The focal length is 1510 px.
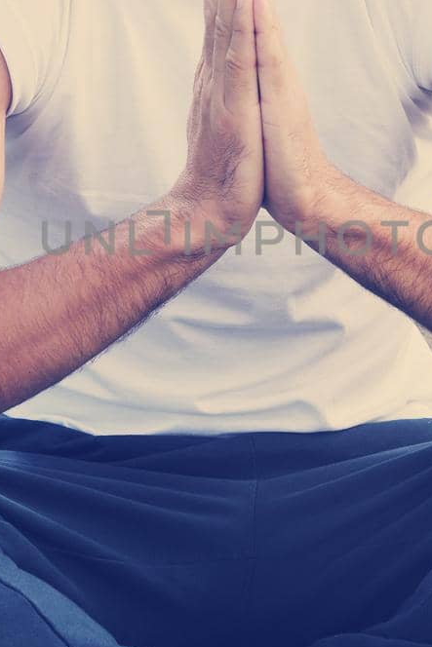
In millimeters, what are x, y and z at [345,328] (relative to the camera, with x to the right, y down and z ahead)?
(182, 7, 2127)

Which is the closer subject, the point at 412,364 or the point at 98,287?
the point at 98,287

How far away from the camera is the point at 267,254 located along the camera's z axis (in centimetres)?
210

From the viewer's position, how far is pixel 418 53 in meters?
2.04

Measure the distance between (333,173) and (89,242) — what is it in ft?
1.05

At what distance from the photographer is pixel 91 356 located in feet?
6.13

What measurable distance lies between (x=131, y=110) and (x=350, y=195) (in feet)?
1.16

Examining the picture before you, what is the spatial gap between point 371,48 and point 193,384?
526 millimetres

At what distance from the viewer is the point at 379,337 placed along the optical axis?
219 centimetres

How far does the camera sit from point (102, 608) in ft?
6.54

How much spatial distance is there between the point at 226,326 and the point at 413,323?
35 cm

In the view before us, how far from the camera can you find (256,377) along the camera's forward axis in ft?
6.95

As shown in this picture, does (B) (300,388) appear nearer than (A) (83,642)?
No

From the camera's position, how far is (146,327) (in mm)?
2117

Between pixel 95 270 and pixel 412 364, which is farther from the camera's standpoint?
pixel 412 364

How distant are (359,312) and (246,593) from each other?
16.8 inches

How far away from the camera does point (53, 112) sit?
6.73 feet

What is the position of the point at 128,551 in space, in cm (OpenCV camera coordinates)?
(-11, 30, 201)

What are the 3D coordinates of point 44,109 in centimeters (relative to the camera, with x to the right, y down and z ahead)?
(-23, -29, 205)

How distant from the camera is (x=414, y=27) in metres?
2.04

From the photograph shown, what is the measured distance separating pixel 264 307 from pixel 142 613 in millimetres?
443
